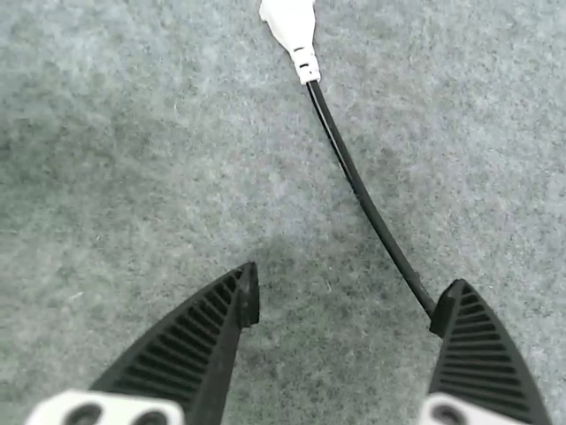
camera distance the loose plug at (288, 17) minus the spot at pixel (468, 312): 2 in.
nearest pick (the spot at pixel (179, 201), the spot at pixel (497, 181)): The spot at pixel (179, 201).
nearer item, the spot at pixel (548, 141) vs the spot at pixel (363, 135): The spot at pixel (363, 135).
measured depth of the spot at pixel (325, 166): 7 in.
the spot at pixel (329, 340) distance to camera: 6 in.
